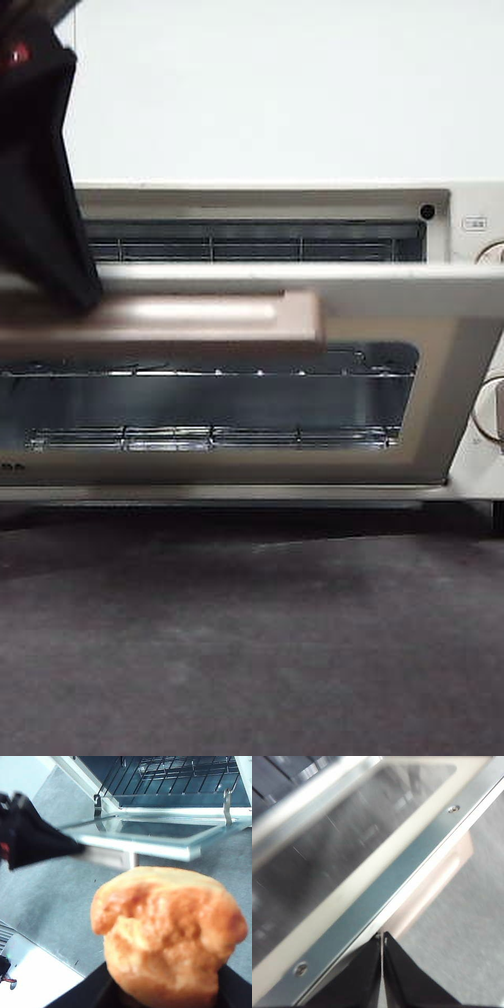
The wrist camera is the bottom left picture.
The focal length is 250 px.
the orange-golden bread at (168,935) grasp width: 4.7 centimetres
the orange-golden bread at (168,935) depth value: 7.3 centimetres
